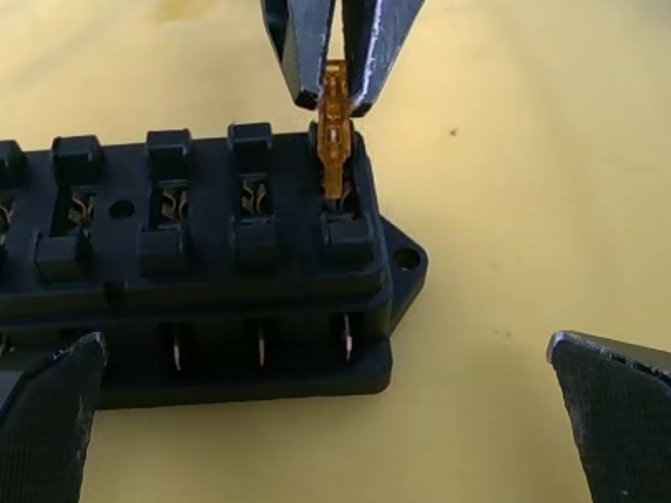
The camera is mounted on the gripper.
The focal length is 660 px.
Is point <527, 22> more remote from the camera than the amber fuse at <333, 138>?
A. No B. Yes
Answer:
B.
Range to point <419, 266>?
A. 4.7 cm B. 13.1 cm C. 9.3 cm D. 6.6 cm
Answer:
B.
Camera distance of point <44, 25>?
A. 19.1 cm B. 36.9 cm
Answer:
A.
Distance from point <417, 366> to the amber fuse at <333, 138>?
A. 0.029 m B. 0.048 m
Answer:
B.
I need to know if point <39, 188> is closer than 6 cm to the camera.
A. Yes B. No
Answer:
B.
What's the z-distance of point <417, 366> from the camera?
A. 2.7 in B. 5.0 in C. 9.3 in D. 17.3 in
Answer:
B.
